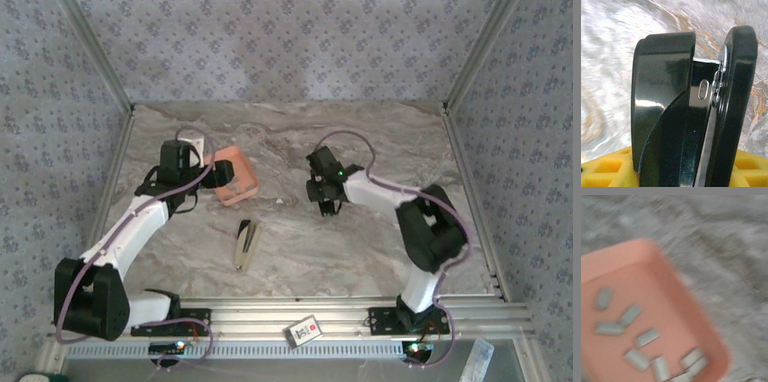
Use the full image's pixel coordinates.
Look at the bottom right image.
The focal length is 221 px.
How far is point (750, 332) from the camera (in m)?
0.319
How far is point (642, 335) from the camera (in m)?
0.253
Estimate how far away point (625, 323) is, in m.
0.252
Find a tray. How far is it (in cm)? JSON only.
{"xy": [672, 285], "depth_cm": 26.5}
